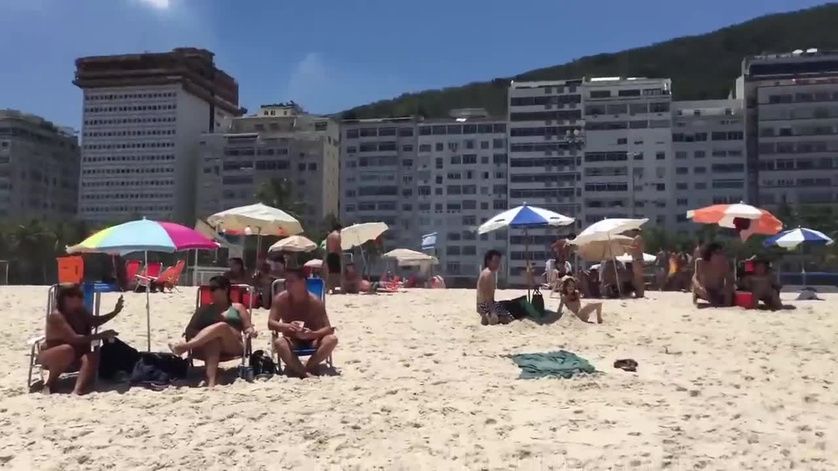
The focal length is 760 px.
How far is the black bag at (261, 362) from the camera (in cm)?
722.7
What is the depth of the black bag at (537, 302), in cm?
1042.2
